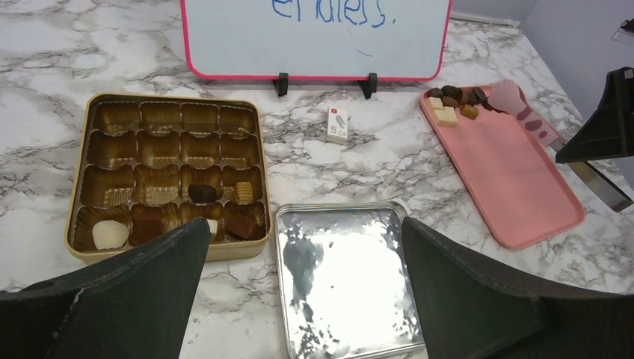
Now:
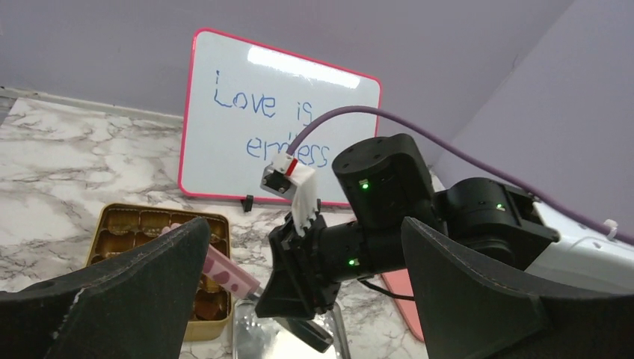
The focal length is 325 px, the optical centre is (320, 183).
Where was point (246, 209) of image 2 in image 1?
[280, 93]
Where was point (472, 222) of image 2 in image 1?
out of view
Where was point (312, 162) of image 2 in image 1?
[364, 21]
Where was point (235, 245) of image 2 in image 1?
[271, 140]
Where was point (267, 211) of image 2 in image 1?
[307, 94]
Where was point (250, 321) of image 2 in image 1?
[297, 233]
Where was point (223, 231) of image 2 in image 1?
[252, 124]
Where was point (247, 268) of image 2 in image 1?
[287, 168]
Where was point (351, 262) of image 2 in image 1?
moved
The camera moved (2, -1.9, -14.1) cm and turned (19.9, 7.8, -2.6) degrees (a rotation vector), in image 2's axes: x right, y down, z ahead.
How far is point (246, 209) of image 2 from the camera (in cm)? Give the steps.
Same point in image 1: (280, 93)
Lens distortion: small
With the camera's turn undone = (280, 93) rotated by (-19.9, -7.8, 2.6) degrees = (237, 205)
Disparity in x = 237 - 246 = -9 px, too small to triangulate
Estimated depth ~ 62.3 cm
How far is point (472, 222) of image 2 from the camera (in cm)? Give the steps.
Same point in image 1: out of view, so can't triangulate
Estimated depth ~ 25.4 cm
